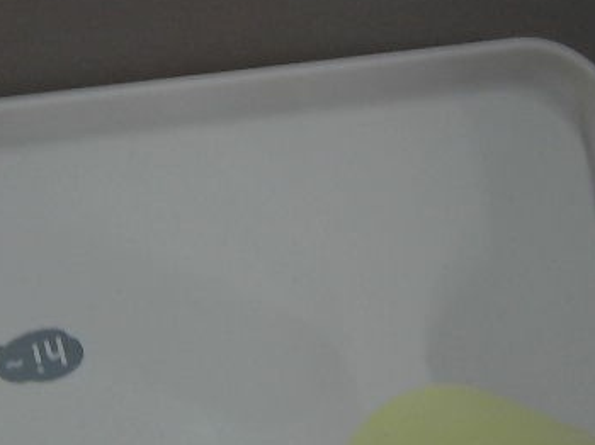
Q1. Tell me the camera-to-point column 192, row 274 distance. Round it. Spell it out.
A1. Twenty-six centimetres.

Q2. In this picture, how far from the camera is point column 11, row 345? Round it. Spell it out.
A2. Twenty-six centimetres.

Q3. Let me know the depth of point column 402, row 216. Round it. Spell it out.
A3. Twenty-seven centimetres.

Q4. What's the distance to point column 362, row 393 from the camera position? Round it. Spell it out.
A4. Twenty-six centimetres.

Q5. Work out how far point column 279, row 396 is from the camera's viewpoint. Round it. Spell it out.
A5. Twenty-six centimetres.

